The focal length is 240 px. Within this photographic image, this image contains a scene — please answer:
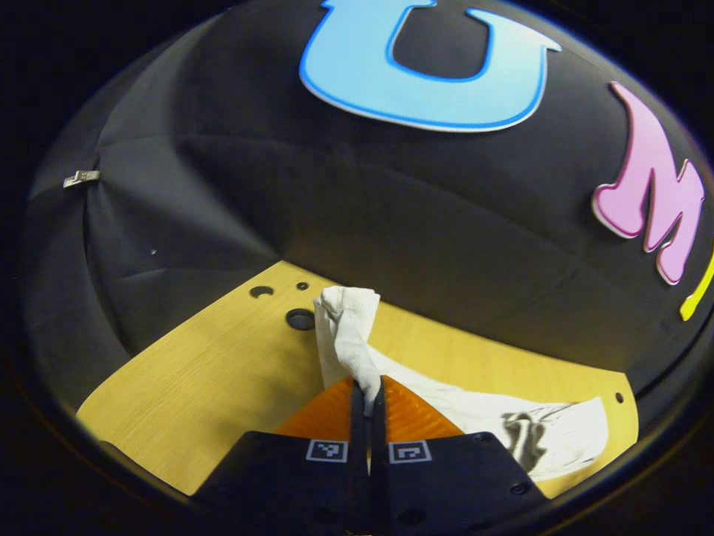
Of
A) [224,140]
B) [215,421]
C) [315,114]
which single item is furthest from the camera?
[224,140]

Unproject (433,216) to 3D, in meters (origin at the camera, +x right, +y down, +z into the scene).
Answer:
(0.097, -0.075, 0.285)

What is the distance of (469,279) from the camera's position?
1.064 ft

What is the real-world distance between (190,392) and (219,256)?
34.4cm

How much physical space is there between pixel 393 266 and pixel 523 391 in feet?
1.089

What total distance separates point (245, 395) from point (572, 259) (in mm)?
459

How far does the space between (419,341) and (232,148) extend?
0.489 m

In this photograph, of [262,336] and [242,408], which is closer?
[242,408]

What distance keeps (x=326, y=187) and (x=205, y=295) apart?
410mm

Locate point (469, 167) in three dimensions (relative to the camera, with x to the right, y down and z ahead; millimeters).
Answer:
(125, -130, 226)

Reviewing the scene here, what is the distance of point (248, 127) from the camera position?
0.928ft

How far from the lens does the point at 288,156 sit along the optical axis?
300 millimetres

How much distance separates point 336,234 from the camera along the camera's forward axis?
0.366 m

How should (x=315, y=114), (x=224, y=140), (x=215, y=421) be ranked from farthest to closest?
(x=224, y=140) > (x=315, y=114) > (x=215, y=421)

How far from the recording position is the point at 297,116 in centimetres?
25.3

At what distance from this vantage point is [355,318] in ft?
0.571

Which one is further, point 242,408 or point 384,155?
point 384,155

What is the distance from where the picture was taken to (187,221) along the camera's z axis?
40.3cm

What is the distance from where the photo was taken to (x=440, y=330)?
0.404 meters

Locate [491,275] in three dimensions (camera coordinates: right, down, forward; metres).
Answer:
(0.193, 0.011, 0.302)

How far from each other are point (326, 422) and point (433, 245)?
0.924 feet

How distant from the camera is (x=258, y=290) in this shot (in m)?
0.402

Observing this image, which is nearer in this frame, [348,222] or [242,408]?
[242,408]
